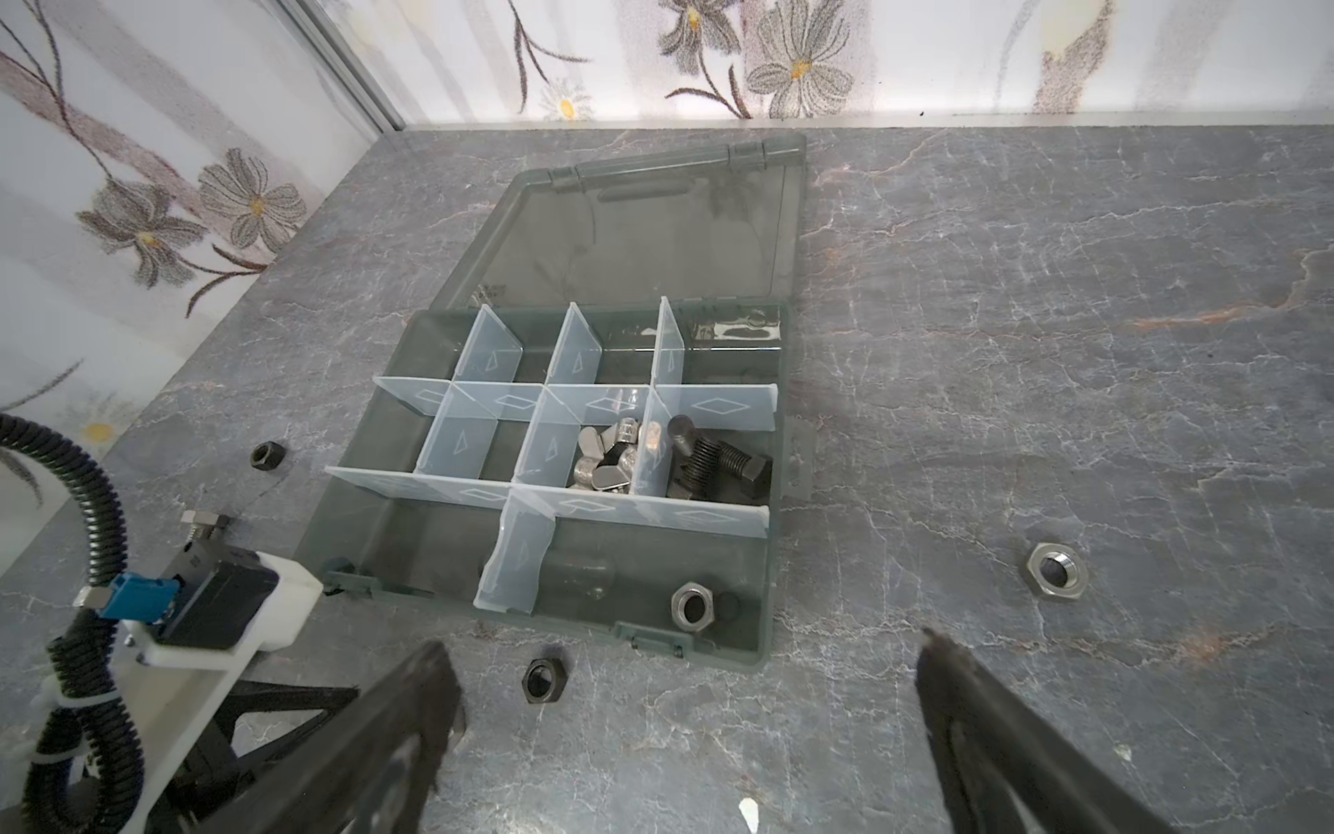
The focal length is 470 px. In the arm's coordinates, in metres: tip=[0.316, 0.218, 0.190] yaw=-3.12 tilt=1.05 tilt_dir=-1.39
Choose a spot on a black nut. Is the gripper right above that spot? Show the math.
Black nut: at (542, 678)
Where the gripper would land: (773, 698)
Error right in the image ≈ -0.130 m
Error up in the image ≈ 0.011 m
Image right, in the arm's axes = (cos(yaw), sin(yaw)) = (cos(-3.12), sin(-3.12)) = (-1.000, -0.022)
Image up, in the arm's axes = (-sin(yaw), cos(yaw)) = (0.022, -1.000)
Move = error right × image right + error up × image up = -0.130 × (-1.000, -0.022) + 0.011 × (0.022, -1.000) = (0.130, -0.008) m
Target = tip + move = (0.316, 0.218) + (0.130, -0.008) = (0.446, 0.210) m
Distance to move = √(0.130² + (-0.008)²) = 0.130 m
Lined up (within 0.02 m)? 0.130 ≥ 0.02, so no
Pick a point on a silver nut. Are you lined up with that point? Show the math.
Silver nut: at (693, 605)
Where the gripper would land: (773, 698)
Error right in the image ≈ -0.039 m
Error up in the image ≈ 0.042 m
Image right, in the arm's axes = (cos(yaw), sin(yaw)) = (cos(-3.12), sin(-3.12)) = (-1.000, -0.022)
Image up, in the arm's axes = (-sin(yaw), cos(yaw)) = (0.022, -1.000)
Move = error right × image right + error up × image up = -0.039 × (-1.000, -0.022) + 0.042 × (0.022, -1.000) = (0.040, -0.041) m
Target = tip + move = (0.316, 0.218) + (0.040, -0.041) = (0.356, 0.177) m
Distance to move = √(0.040² + (-0.041)²) = 0.057 m
Lined up (within 0.02 m)? 0.057 ≥ 0.02, so no
